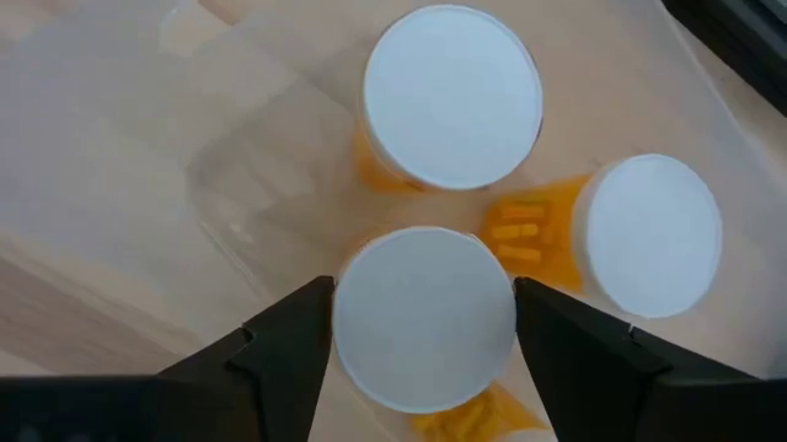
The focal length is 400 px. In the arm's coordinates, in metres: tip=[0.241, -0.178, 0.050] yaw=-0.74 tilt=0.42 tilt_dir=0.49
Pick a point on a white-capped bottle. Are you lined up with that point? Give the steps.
White-capped bottle: at (426, 318)
Spot straight below the gripper: (430, 292)
Error right in the picture ≈ -0.004 m
Error up in the picture ≈ -0.005 m
Picture right, in the arm's axes = (cos(yaw), sin(yaw)) = (cos(-0.74), sin(-0.74)) = (0.738, -0.674)
Picture up, in the arm's axes = (-sin(yaw), cos(yaw)) = (0.674, 0.738)
Move = error right × picture right + error up × picture up = -0.004 × (0.738, -0.674) + (-0.005) × (0.674, 0.738) = (-0.006, -0.001) m
Target = tip + move = (0.241, -0.178) + (-0.006, -0.001) = (0.235, -0.179) m
Distance to move = √((-0.006)² + (-0.001)²) = 0.006 m
Lined up (within 0.02 m)? 0.006 < 0.02, so yes
